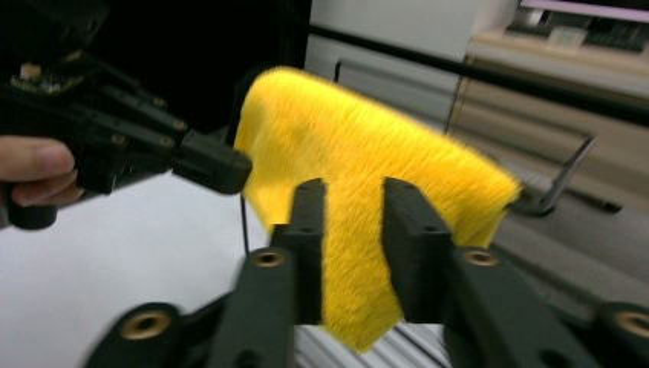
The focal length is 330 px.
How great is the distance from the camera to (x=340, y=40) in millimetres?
1270

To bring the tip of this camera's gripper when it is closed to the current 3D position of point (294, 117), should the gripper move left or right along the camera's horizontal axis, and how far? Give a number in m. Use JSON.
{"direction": "left", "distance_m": 0.024}

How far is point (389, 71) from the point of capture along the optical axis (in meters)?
1.470

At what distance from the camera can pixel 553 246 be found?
140.9cm

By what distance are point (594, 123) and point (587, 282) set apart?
613 mm

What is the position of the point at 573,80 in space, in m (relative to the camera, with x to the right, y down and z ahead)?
(0.792, -0.327, 1.048)

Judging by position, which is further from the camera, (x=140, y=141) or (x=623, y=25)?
(x=623, y=25)

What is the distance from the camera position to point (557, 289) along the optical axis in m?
1.230

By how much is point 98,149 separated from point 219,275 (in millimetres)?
286

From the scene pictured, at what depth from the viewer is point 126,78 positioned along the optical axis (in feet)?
0.662

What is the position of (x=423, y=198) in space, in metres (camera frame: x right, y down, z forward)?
(0.027, 0.004, 0.089)

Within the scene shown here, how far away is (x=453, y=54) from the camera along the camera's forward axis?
126.6 cm

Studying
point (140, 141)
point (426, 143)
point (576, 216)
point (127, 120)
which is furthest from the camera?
point (576, 216)

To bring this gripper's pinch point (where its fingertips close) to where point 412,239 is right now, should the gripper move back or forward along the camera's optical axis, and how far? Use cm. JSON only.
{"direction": "back", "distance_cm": 4.0}

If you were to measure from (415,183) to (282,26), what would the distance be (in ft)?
4.901

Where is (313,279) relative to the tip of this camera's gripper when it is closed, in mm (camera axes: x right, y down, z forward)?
(-11, 16, -36)

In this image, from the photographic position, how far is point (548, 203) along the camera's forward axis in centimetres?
158.3

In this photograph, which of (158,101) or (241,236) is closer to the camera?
(158,101)

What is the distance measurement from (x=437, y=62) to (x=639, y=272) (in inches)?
47.11

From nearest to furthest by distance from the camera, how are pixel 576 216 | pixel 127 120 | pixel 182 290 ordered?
pixel 127 120 → pixel 182 290 → pixel 576 216

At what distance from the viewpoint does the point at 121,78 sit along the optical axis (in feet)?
0.657

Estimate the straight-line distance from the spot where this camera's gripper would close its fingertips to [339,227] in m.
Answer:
0.038

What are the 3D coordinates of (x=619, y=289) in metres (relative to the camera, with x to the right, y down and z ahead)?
(1.109, 0.396, 1.241)

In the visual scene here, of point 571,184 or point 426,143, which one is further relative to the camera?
point 571,184

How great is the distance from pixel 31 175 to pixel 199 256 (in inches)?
12.02

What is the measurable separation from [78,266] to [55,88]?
13.21 inches

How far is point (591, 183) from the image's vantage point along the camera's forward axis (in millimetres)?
1159
